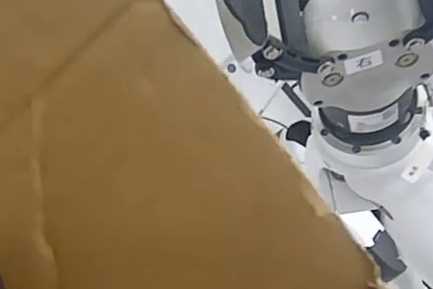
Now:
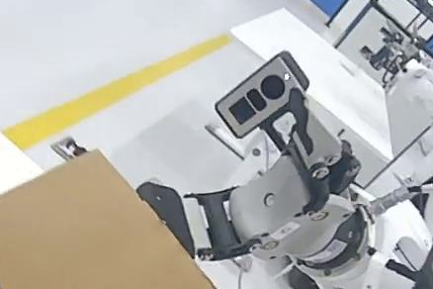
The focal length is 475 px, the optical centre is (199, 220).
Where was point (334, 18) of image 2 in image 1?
out of view
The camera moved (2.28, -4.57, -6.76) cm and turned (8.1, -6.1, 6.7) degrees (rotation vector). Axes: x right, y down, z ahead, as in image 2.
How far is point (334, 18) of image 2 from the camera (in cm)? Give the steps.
Same point in image 1: out of view, so can't triangulate
Depth by eye ≈ 532.1 cm
